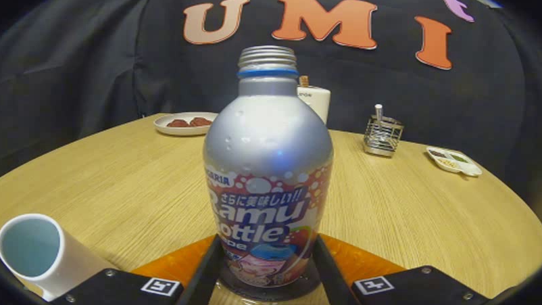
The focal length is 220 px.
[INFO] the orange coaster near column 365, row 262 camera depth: 3.8 in
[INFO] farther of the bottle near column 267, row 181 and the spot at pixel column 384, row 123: the spot at pixel column 384, row 123
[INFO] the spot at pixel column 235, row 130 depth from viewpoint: 3.7 in
